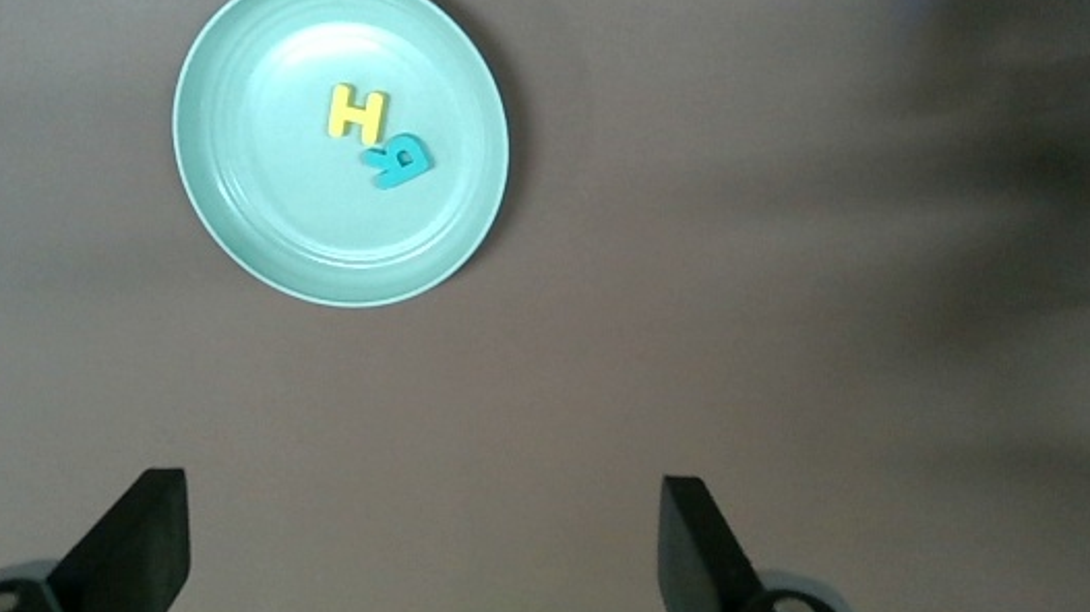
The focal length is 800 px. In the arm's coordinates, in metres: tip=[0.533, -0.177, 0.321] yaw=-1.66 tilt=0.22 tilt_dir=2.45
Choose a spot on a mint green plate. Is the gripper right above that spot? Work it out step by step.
Mint green plate: pixel (288, 195)
Going straight down, the gripper lands at: (528, 169)
Gap right in the image ≈ -0.148 m
Gap up in the image ≈ -0.016 m
Image right, in the arm's axes = (cos(yaw), sin(yaw)) = (cos(-1.66), sin(-1.66)) = (-0.089, -0.996)
Image up, in the arm's axes = (-sin(yaw), cos(yaw)) = (0.996, -0.089)
Move = gap right × image right + gap up × image up = -0.148 × (-0.089, -0.996) + (-0.016) × (0.996, -0.089) = (-0.003, 0.149) m
New position = tip + move = (0.533, -0.177) + (-0.003, 0.149) = (0.530, -0.028) m
Length of the move = √((-0.003)² + 0.149²) = 0.149 m
Lined up (within 0.02 m)? 0.149 ≥ 0.02, so no
